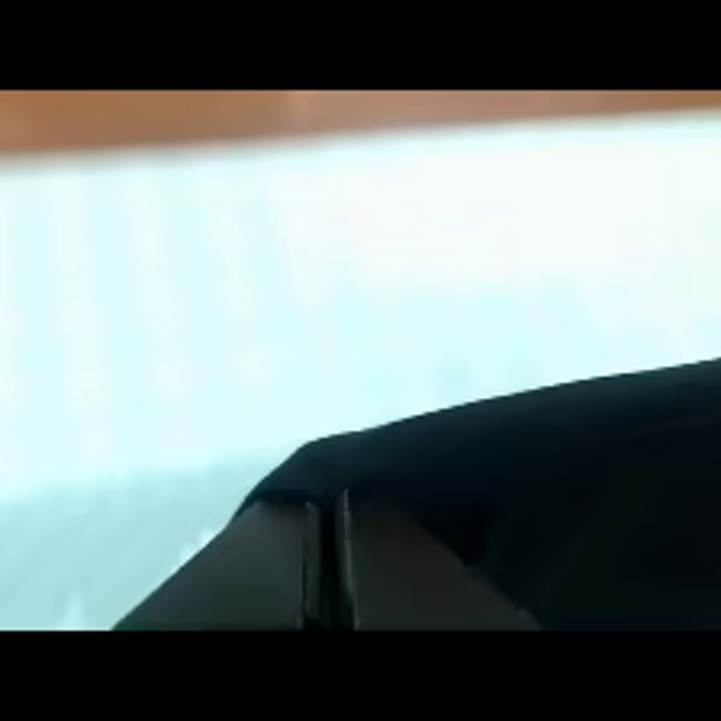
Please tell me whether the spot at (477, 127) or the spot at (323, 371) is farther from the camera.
The spot at (477, 127)
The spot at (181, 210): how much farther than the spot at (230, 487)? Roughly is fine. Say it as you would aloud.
Eleven centimetres
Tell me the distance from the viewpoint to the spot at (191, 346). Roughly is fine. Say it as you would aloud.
Seventy-two centimetres
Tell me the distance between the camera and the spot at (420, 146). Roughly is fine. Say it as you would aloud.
Eighty-five centimetres
